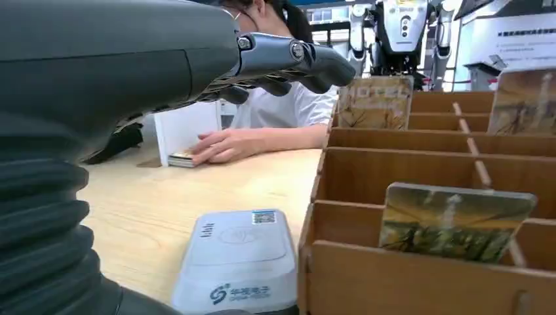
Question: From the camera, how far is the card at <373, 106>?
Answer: roughly 21.4 centimeters

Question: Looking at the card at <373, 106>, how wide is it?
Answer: roughly 5.2 centimeters

